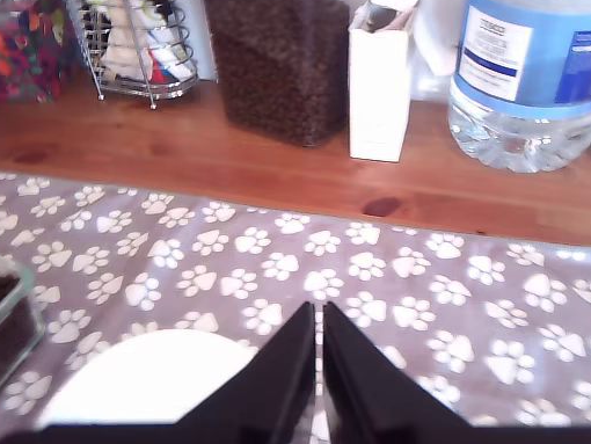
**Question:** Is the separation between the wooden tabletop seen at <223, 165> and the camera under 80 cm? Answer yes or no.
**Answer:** yes

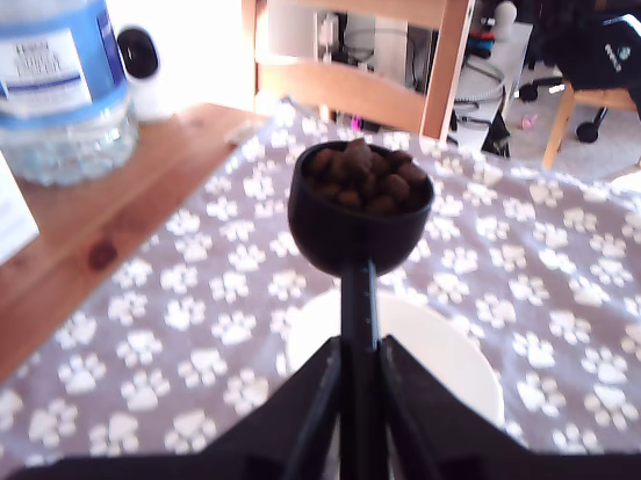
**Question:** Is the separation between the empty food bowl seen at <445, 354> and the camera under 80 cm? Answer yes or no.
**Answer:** yes

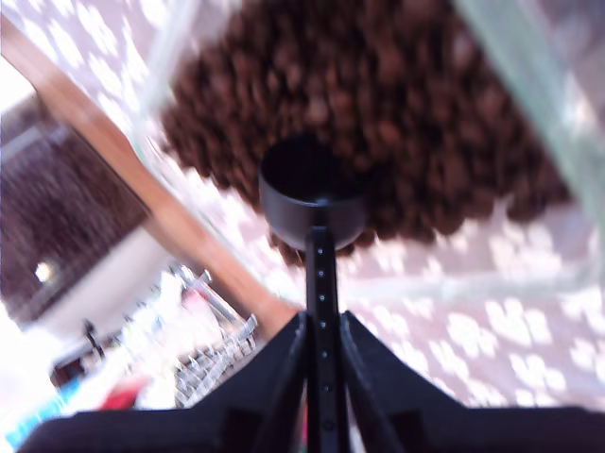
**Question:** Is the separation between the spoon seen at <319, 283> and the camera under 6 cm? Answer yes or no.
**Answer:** no

